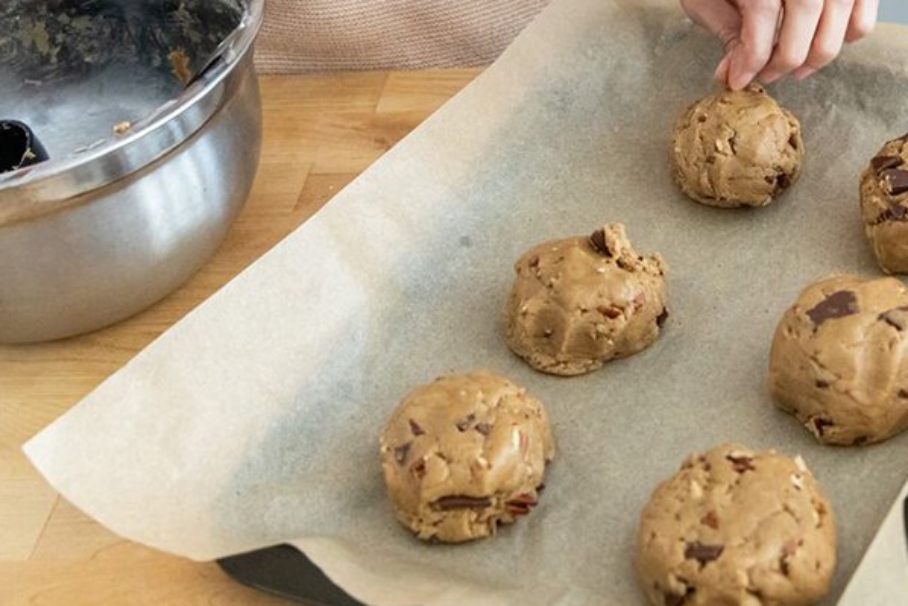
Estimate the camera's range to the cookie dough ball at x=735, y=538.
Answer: 0.710 m
